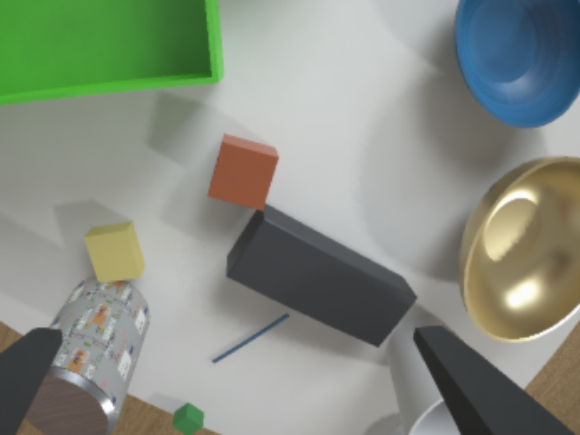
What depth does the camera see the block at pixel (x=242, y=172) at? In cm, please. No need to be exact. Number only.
28

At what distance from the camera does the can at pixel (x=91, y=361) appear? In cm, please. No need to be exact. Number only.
23

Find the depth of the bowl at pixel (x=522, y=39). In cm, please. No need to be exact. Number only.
29

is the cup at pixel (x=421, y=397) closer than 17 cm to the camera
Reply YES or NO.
NO.

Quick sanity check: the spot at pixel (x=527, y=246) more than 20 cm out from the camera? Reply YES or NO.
YES.

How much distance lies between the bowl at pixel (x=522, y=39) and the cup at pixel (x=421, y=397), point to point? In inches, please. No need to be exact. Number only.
10

